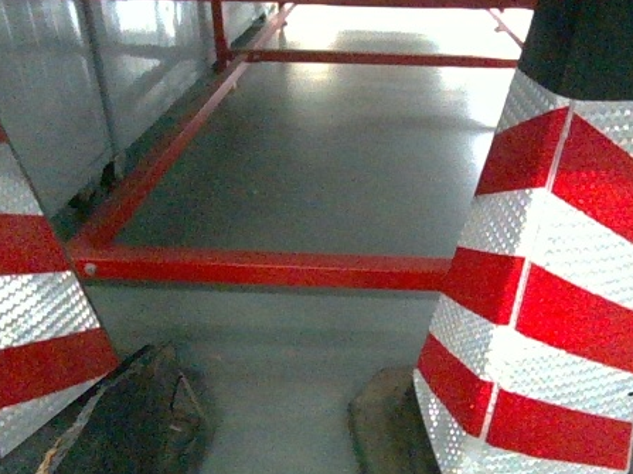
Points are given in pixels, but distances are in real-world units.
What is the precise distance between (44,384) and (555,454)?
1.672 feet

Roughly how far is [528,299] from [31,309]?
457 millimetres

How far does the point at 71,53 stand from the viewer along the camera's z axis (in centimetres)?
116.7

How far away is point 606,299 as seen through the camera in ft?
1.612

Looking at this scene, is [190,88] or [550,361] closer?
[550,361]

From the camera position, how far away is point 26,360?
0.553m

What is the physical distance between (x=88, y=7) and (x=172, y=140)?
31.1cm

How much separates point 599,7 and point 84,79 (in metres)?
1.075

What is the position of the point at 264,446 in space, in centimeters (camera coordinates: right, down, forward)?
(-6.9, 28.1, 77.2)

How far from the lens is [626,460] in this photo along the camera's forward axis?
0.580 meters

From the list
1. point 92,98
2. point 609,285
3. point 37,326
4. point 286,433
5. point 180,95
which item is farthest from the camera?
point 180,95

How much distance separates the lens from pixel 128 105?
142.8cm

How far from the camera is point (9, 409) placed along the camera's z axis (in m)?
0.537

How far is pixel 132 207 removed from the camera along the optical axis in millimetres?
1113

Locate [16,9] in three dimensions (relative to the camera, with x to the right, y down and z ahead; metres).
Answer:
(-0.498, -0.381, 0.997)

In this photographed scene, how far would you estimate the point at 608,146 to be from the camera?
432 mm

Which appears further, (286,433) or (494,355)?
(286,433)

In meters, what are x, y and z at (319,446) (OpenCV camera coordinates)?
(0.005, 0.281, 0.767)

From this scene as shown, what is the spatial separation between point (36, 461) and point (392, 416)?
0.755m

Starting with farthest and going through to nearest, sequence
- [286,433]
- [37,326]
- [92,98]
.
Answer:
[92,98] → [286,433] → [37,326]

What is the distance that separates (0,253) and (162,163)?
0.740 metres

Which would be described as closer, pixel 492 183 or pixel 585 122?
pixel 585 122

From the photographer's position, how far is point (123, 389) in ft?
0.277
